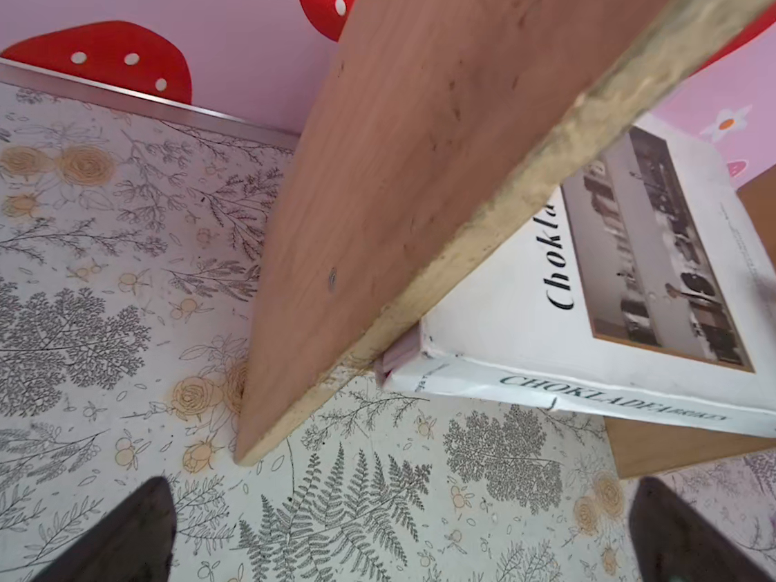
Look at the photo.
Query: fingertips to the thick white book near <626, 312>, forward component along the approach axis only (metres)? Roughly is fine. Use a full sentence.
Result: Measured along the approach axis, the fingertips are short of the thick white book near <626, 312> by 0.11 metres.
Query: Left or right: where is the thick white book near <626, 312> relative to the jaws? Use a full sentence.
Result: For alignment with the thick white book near <626, 312>, the direction of travel is right.
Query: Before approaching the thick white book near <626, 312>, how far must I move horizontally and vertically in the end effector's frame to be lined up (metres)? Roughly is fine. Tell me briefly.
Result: Shift 0.10 metres right and 0.03 metres down.
